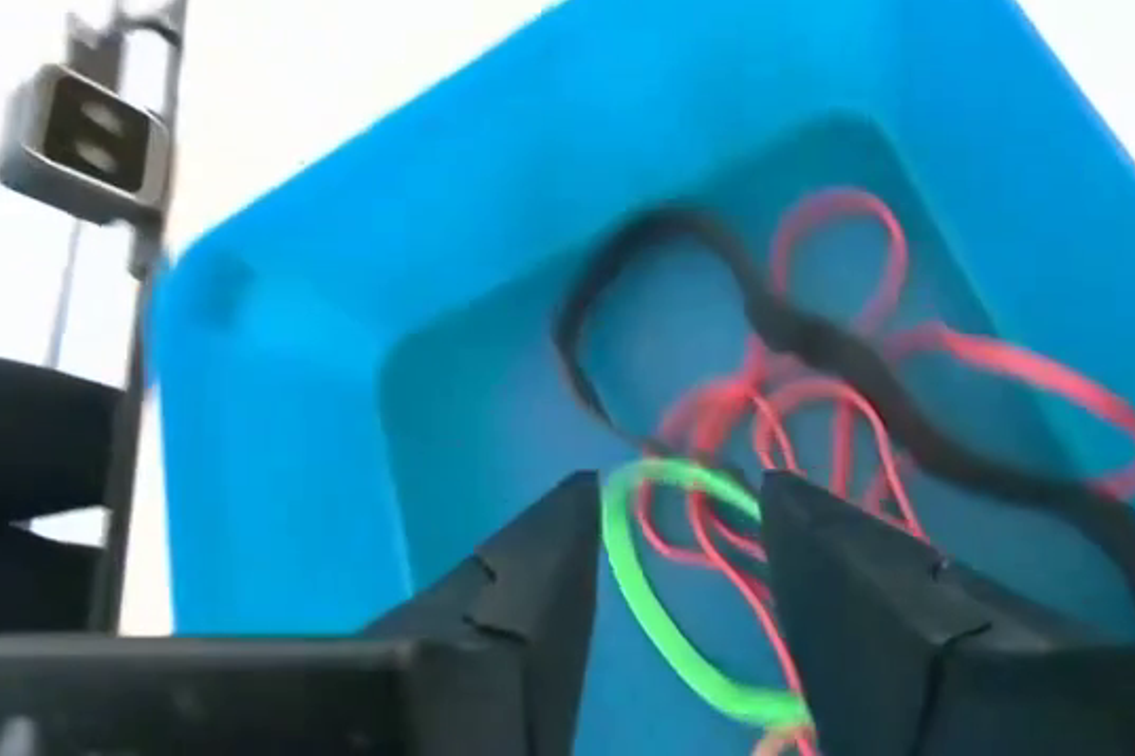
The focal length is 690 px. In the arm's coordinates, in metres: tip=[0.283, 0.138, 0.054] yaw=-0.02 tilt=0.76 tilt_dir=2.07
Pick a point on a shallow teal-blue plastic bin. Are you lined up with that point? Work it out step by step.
Shallow teal-blue plastic bin: pixel (377, 421)
Spot straight below the gripper: (763, 522)
Error right in the image ≈ -0.116 m
Error up in the image ≈ 0.033 m
Image right, in the arm's axes = (cos(yaw), sin(yaw)) = (cos(-0.02), sin(-0.02)) = (1.000, -0.020)
Image up, in the arm's axes = (-sin(yaw), cos(yaw)) = (0.020, 1.000)
Move = error right × image right + error up × image up = -0.116 × (1.000, -0.020) + 0.033 × (0.020, 1.000) = (-0.115, 0.035) m
Goal = tip + move = (0.283, 0.138) + (-0.115, 0.035) = (0.168, 0.173) m
Length of the move = √((-0.115)² + 0.035²) = 0.120 m
Lined up (within 0.02 m)? 0.120 ≥ 0.02, so no
